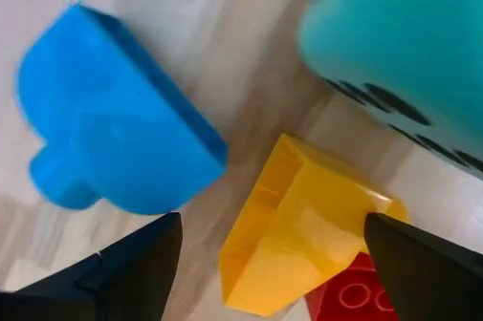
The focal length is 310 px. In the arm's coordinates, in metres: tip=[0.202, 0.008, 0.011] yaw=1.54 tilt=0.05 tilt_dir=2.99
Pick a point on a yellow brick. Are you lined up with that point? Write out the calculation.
Yellow brick: at (300, 224)
Going straight down, the gripper lands at: (278, 229)
Error right in the picture ~ 0.007 m
Error up in the picture ~ 0.005 m
Picture right, in the arm's axes = (cos(yaw), sin(yaw)) = (cos(1.54), sin(1.54)) = (0.031, 1.000)
Picture up, in the arm's axes = (-sin(yaw), cos(yaw)) = (-1.000, 0.031)
Move = error right * picture right + error up * picture up = 0.007 * (0.031, 1.000) + 0.005 * (-1.000, 0.031) = (-0.005, 0.007) m
Goal = tip + move = (0.202, 0.008) + (-0.005, 0.007) = (0.197, 0.015) m
Distance to move = sqrt((-0.005)**2 + 0.007**2) = 0.009 m
Lined up (within 0.02 m)? 0.009 < 0.02, so yes
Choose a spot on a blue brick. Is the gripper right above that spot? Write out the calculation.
Blue brick: at (114, 129)
Going straight down, the gripper lands at: (278, 229)
Error right in the picture ~ -0.051 m
Error up in the picture ~ 0.036 m
Picture right, in the arm's axes = (cos(yaw), sin(yaw)) = (cos(1.54), sin(1.54)) = (0.031, 1.000)
Picture up, in the arm's axes = (-sin(yaw), cos(yaw)) = (-1.000, 0.031)
Move = error right * picture right + error up * picture up = -0.051 * (0.031, 1.000) + 0.036 * (-1.000, 0.031) = (-0.038, -0.050) m
Goal = tip + move = (0.202, 0.008) + (-0.038, -0.050) = (0.164, -0.042) m
Distance to move = sqrt((-0.038)**2 + (-0.050)**2) = 0.063 m
Lined up (within 0.02 m)? 0.063 >= 0.02, so no
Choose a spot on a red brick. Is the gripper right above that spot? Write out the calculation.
Red brick: at (357, 298)
Going straight down, the gripper lands at: (278, 229)
Error right in the picture ~ 0.035 m
Error up in the picture ~ -0.038 m
Picture right, in the arm's axes = (cos(yaw), sin(yaw)) = (cos(1.54), sin(1.54)) = (0.031, 1.000)
Picture up, in the arm's axes = (-sin(yaw), cos(yaw)) = (-1.000, 0.031)
Move = error right * picture right + error up * picture up = 0.035 * (0.031, 1.000) + (-0.038) * (-1.000, 0.031) = (0.039, 0.034) m
Goal = tip + move = (0.202, 0.008) + (0.039, 0.034) = (0.241, 0.042) m
Distance to move = sqrt(0.039**2 + 0.034**2) = 0.052 m
Lined up (within 0.02 m)? 0.052 >= 0.02, so no
